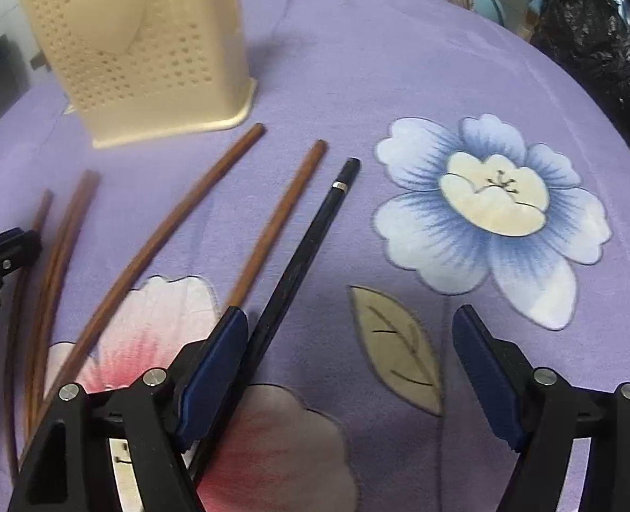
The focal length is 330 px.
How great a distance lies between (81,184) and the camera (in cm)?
17.9

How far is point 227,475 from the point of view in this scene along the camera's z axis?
0.101m

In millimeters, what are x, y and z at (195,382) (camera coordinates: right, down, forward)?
(-32, 33, 78)

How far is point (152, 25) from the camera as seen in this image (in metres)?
0.130

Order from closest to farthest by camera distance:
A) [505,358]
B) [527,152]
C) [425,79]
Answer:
[505,358], [527,152], [425,79]

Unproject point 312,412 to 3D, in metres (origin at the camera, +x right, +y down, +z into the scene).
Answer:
(-0.002, 0.058, 0.112)

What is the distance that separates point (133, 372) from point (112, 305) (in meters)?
0.036

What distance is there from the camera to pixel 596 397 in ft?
0.188

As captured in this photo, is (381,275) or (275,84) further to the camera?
(275,84)

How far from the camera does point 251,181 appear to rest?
17.0cm

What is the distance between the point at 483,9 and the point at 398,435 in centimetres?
104.0

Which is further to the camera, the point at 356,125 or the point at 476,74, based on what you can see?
the point at 476,74

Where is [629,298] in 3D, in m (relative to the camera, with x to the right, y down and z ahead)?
(0.160, 0.028, 0.111)

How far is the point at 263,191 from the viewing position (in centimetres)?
16.6

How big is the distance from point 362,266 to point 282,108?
0.410 feet

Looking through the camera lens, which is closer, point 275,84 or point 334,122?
point 334,122

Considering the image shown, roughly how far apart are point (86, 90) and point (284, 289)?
0.188 metres

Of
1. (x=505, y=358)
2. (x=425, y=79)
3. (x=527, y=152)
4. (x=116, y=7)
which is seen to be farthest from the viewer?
(x=425, y=79)

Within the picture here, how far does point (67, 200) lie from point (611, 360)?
0.328 metres

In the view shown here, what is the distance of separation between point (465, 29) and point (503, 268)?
28.1 centimetres

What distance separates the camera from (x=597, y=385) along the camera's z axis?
0.096 metres

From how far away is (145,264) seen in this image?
149mm

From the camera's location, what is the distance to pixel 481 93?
0.197m
